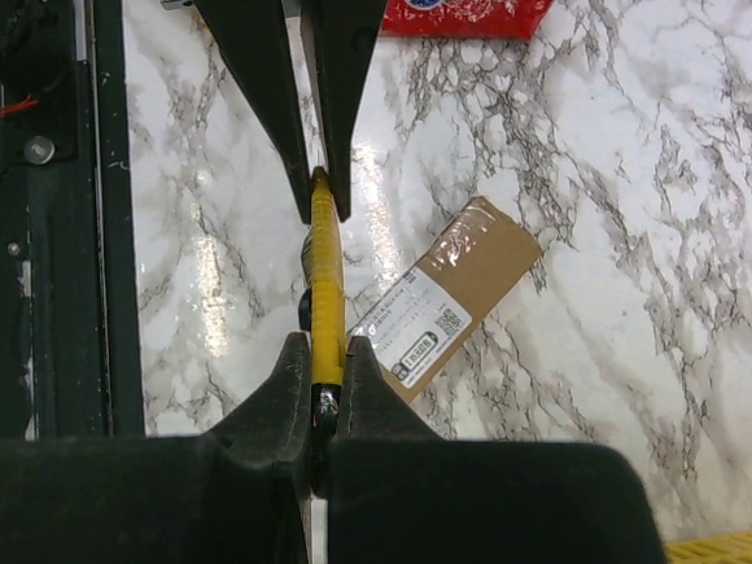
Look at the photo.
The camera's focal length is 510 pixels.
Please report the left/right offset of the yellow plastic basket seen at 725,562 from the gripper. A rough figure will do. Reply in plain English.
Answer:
3 cm right, more or less.
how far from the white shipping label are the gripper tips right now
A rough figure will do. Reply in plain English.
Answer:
Looks like 25 cm.
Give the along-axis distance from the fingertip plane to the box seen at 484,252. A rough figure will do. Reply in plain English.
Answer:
About 20 cm.
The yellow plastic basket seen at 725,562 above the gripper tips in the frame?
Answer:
No.
